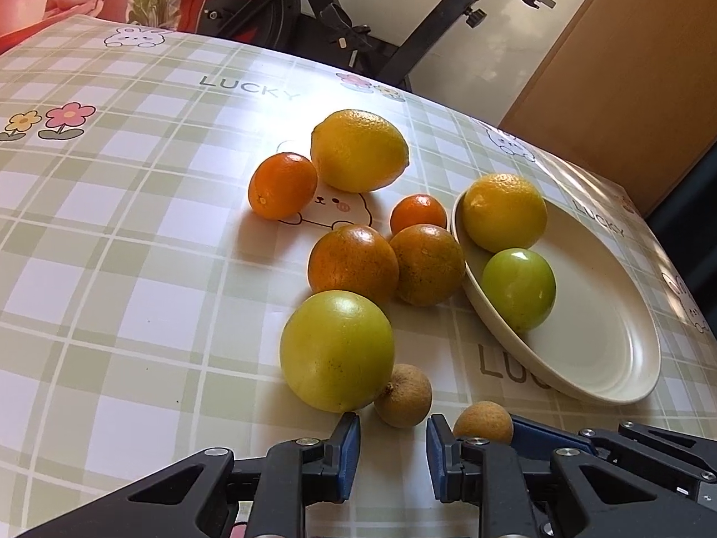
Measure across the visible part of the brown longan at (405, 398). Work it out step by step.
True span ≈ 2.6 cm
Edge pixels: (391, 425), (421, 371)
Apparent span = sqrt((421 - 391)^2 + (425 - 371)^2) = 62 px
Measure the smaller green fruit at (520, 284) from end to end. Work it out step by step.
True span ≈ 4.6 cm
Edge pixels: (497, 253), (545, 318)
Apparent span = sqrt((545 - 497)^2 + (318 - 253)^2) = 81 px
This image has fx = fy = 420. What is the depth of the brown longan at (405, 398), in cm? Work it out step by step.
Depth = focal length * true span / apparent span = 420 * 2.6 / 62 = 17.6 cm
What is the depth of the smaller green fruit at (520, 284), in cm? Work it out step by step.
Depth = focal length * true span / apparent span = 420 * 4.6 / 81 = 23.9 cm
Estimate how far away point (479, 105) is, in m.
1.21
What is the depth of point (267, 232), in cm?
21.6
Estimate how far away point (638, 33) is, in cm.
42.8
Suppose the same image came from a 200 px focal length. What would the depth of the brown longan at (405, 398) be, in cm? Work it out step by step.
Depth = focal length * true span / apparent span = 200 * 2.6 / 62 = 8.4 cm
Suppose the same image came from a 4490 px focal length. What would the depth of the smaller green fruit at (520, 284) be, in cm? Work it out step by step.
Depth = focal length * true span / apparent span = 4490 * 4.6 / 81 = 255.0 cm
